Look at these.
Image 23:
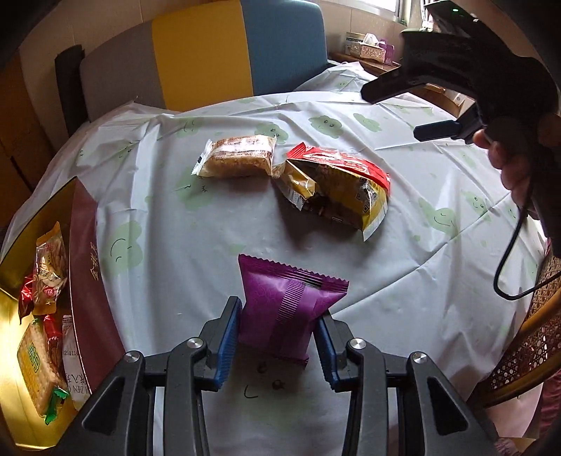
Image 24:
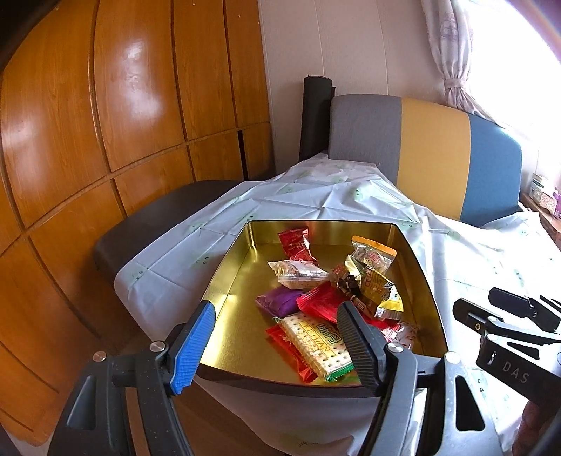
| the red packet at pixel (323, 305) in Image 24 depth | 23.4 centimeters |
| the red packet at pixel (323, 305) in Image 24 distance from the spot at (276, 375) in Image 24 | 9.5 centimeters |
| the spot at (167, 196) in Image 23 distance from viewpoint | 20.5 centimeters |
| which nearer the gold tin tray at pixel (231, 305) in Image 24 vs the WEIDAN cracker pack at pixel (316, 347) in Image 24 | the WEIDAN cracker pack |
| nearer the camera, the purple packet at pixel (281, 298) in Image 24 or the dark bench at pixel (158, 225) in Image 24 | the purple packet |
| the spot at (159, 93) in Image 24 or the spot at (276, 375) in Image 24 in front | the spot at (276, 375) in Image 24 |
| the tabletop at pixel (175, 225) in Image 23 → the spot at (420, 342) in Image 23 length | 22.7 centimeters |
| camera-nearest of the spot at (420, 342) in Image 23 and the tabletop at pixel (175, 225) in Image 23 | the spot at (420, 342) in Image 23 |
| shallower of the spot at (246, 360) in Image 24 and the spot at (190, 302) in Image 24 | the spot at (246, 360) in Image 24 |
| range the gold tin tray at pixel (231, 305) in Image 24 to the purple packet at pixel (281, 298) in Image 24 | 7.8 centimeters |
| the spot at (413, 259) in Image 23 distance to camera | 16.0 centimeters |
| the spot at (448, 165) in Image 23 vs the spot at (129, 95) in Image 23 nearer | the spot at (448, 165) in Image 23 |
